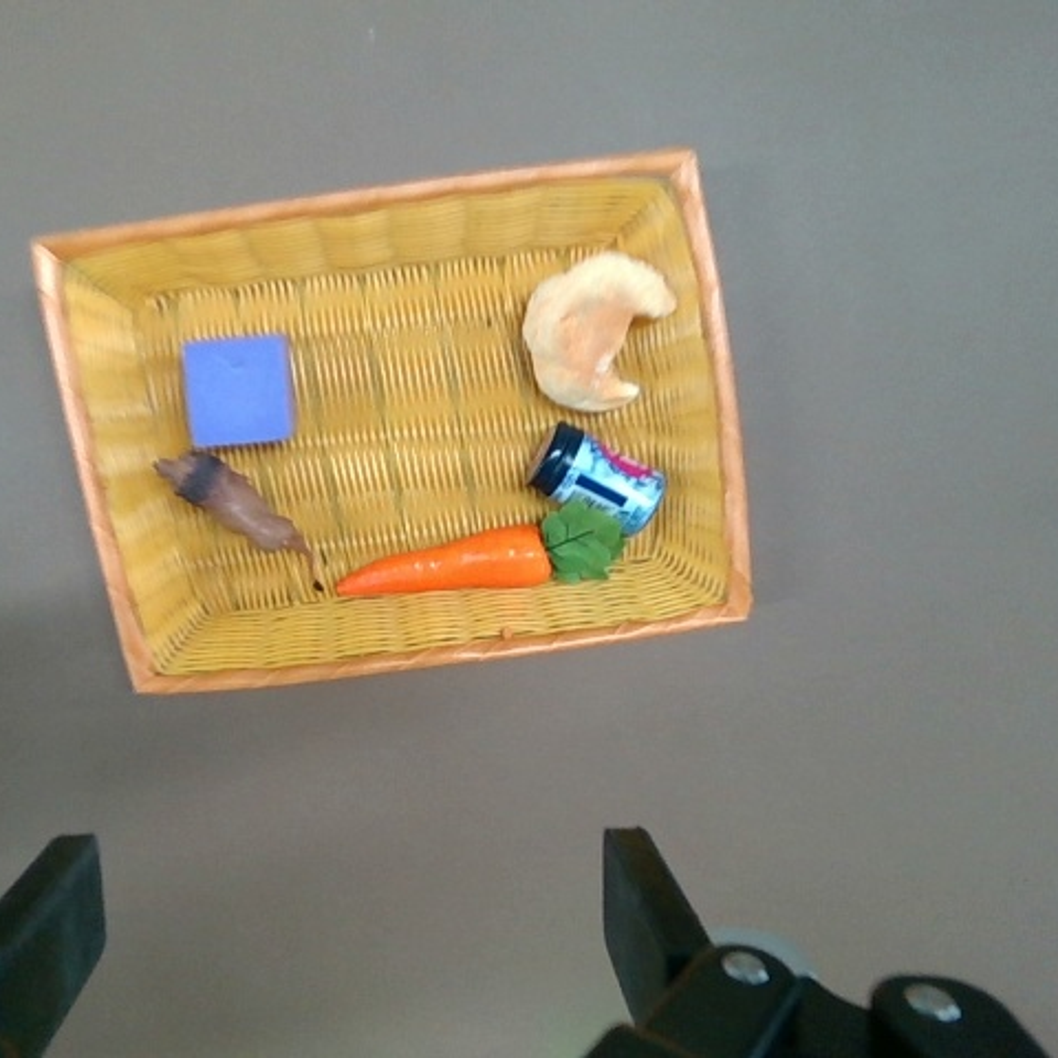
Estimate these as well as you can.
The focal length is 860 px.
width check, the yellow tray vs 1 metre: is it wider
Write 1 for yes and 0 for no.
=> 0
